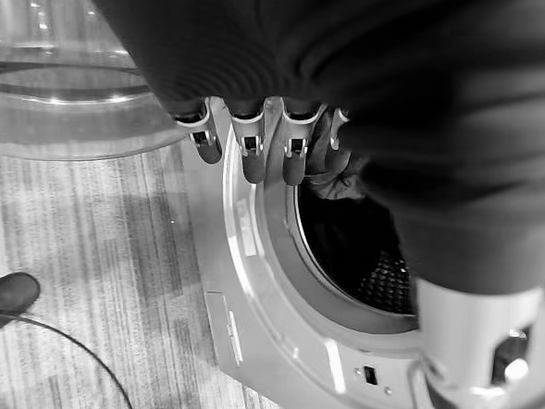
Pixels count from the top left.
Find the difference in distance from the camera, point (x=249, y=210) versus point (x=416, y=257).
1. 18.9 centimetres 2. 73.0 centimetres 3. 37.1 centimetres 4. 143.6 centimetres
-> 3.
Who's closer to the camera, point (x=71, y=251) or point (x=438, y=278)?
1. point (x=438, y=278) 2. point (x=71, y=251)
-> 1.
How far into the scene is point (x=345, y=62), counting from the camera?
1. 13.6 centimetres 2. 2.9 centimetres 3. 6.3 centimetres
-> 3.
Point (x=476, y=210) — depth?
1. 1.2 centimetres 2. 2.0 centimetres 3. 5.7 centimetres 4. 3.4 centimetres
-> 3.
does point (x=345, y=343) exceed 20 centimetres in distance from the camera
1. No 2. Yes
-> 2.
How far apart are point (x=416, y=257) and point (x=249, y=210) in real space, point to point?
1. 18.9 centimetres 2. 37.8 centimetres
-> 2.
